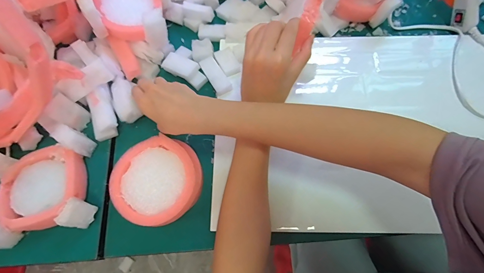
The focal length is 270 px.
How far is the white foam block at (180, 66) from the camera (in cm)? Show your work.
Edges: (164, 59), (196, 73)
True span: about 5.3 cm
Apparent span = sqrt((196 - 164)^2 + (73 - 59)^2) = 35 px
Depth = focal length * true span / apparent span = 270 * 5.3 / 35 = 40.9 cm
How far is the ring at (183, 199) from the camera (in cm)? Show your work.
Edges: (109, 180), (203, 181)
True span: about 11.8 cm
Apparent span = sqrt((203 - 109)^2 + (181 - 180)^2) = 94 px
Depth = focal length * true span / apparent span = 270 * 11.8 / 94 = 33.9 cm
